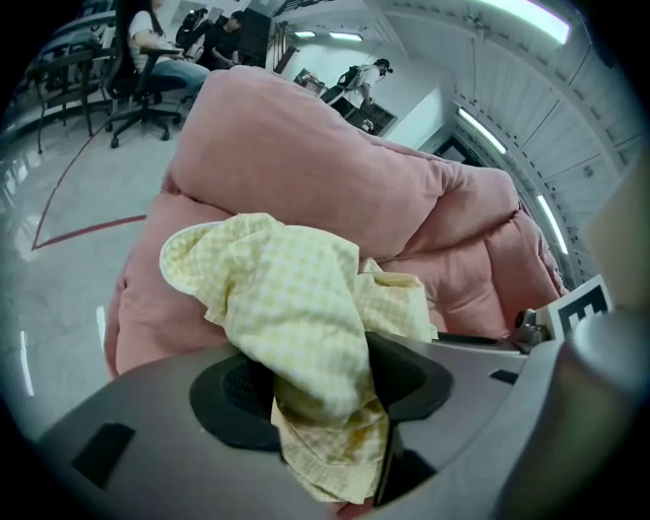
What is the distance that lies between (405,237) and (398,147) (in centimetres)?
15.9

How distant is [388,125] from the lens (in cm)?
219.1

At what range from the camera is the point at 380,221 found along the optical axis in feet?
0.690

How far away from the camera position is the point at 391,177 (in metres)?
0.189

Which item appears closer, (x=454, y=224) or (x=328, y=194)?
(x=328, y=194)

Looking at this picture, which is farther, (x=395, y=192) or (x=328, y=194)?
(x=395, y=192)

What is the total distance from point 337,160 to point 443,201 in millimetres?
244

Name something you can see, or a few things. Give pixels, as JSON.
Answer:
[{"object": "cloth", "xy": [296, 306]}]

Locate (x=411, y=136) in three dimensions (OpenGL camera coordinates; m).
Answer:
(1.840, 2.664, -2.553)

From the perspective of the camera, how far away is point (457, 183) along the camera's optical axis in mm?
230

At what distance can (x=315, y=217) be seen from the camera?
171mm

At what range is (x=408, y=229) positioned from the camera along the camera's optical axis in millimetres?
252

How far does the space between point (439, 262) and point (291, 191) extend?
30.5cm

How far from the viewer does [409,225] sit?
24.8cm

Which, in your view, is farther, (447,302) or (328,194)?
(447,302)

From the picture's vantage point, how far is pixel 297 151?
0.417 feet

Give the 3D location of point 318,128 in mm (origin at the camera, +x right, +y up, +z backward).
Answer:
(-9, 128, -123)

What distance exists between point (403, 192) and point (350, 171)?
0.102 meters
